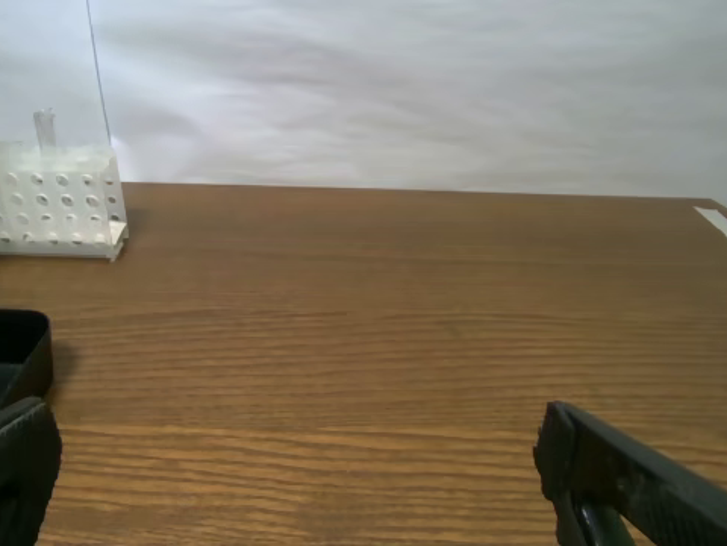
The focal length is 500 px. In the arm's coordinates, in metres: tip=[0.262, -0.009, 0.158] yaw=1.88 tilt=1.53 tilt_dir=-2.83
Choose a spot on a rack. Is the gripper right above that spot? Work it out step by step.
Rack: pixel (18, 205)
Spot straight below the gripper: below the image
Gap right in the image: about -0.255 m
Gap up in the image: about 0.341 m
Image right, in the arm's axes = (cos(yaw), sin(yaw)) = (cos(1.88), sin(1.88)) = (-0.304, 0.953)
Image up, in the arm's axes = (-sin(yaw), cos(yaw)) = (-0.953, -0.304)
Move = gap right * image right + gap up * image up = -0.255 * (-0.304, 0.953) + 0.341 * (-0.953, -0.304) = (-0.247, -0.347) m
Target = tip + move = (0.262, -0.009) + (-0.247, -0.347) = (0.015, -0.356) m
Length of the move = sqrt((-0.247)^2 + (-0.347)^2) = 0.426 m
Lined up (within 0.02 m)? 0.426 >= 0.02, so no
